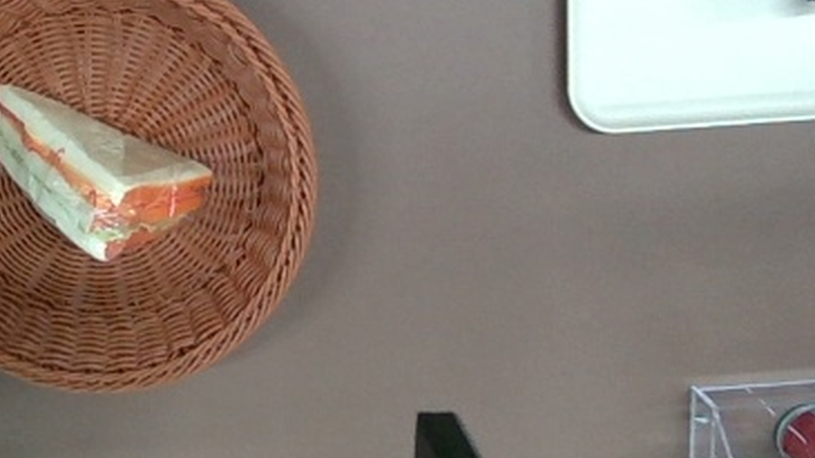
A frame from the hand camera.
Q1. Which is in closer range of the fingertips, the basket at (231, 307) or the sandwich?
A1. The nearer one: the sandwich.

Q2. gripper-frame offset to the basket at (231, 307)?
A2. Go 0.020 m left, 0.134 m down and 0.416 m forward.

